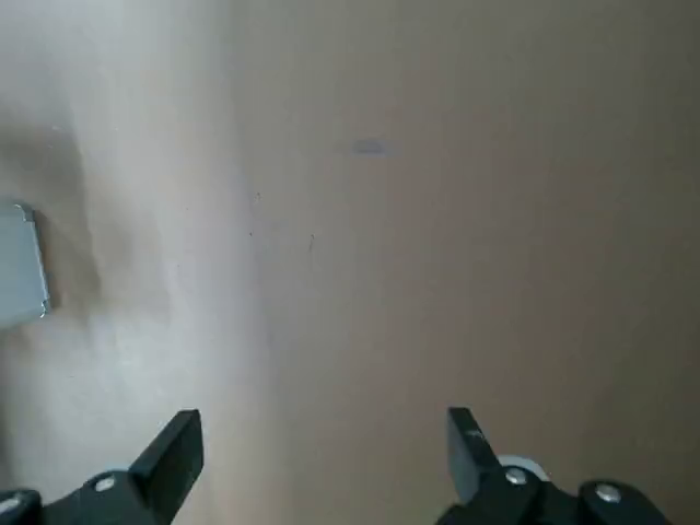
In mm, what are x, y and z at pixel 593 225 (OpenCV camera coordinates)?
(327, -52, 569)

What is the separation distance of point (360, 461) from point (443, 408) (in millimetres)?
149

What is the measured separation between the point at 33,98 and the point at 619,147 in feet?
2.607

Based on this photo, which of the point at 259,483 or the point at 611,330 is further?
the point at 259,483

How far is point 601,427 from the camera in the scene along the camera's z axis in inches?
23.91

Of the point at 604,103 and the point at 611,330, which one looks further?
the point at 611,330

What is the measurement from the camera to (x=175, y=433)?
0.400 feet

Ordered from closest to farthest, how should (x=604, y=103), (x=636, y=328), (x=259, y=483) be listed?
(x=604, y=103) → (x=636, y=328) → (x=259, y=483)

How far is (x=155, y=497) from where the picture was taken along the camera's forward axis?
4.23 inches

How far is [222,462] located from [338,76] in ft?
1.923

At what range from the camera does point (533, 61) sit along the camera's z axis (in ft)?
1.780

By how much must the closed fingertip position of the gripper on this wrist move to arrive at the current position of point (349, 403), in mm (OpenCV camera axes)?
(6, 149, 464)

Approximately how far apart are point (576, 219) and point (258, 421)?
536mm

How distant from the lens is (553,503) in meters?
0.093

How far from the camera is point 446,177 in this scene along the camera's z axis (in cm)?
56.9

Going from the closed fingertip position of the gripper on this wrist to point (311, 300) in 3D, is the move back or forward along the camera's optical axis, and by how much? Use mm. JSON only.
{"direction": "forward", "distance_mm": 445}

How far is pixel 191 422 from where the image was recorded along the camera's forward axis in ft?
0.437

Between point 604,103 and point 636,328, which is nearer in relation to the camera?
point 604,103

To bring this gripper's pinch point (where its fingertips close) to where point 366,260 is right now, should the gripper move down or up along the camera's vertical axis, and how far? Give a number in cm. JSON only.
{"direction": "up", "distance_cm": 6.0}

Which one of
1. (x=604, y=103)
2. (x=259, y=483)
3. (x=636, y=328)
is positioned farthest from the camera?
(x=259, y=483)

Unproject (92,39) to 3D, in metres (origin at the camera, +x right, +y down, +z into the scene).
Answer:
(-0.347, -0.301, 0.563)

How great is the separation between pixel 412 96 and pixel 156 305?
46.2 centimetres

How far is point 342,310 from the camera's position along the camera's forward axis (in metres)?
0.601

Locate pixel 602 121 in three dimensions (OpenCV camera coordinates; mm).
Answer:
(328, -186, 549)

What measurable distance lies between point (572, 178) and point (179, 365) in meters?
0.612

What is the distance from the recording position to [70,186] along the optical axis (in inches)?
23.37

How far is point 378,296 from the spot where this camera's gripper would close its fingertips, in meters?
0.443
